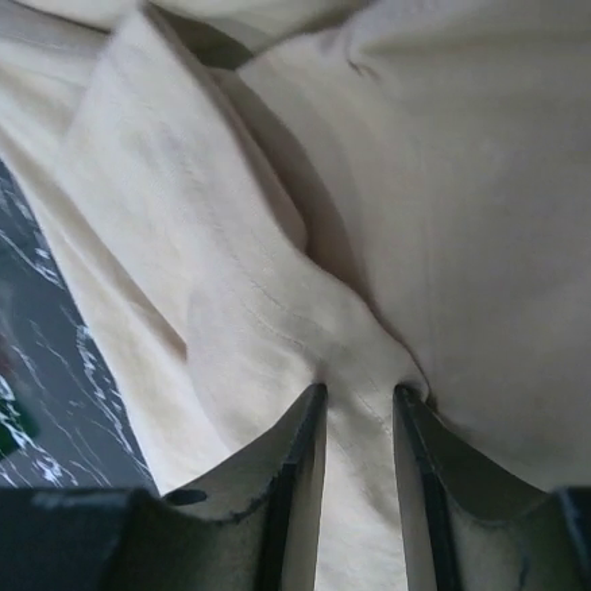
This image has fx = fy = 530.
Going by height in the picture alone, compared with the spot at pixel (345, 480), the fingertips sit higher.
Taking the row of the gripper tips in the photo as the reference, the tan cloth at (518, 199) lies above it.
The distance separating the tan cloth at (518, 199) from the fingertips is 7 centimetres.
